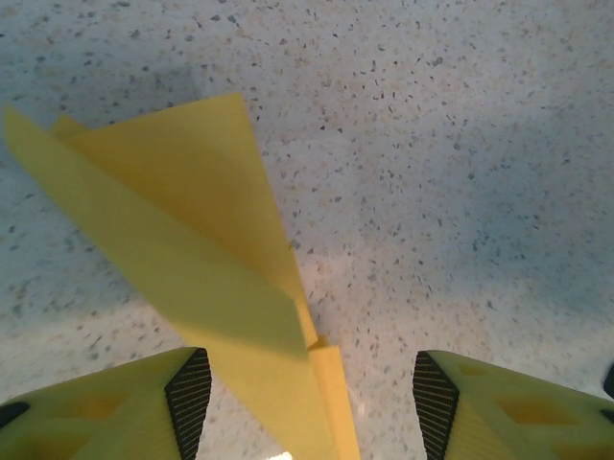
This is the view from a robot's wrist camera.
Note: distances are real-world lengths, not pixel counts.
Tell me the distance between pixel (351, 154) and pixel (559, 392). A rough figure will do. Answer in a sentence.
That's roughly 0.12 m.
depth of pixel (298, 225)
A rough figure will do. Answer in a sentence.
It's about 0.16 m away.
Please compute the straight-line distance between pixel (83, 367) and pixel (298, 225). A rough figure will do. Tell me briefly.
Straight line: 0.10 m.
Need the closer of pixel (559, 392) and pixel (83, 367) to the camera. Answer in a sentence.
That would be pixel (559, 392).
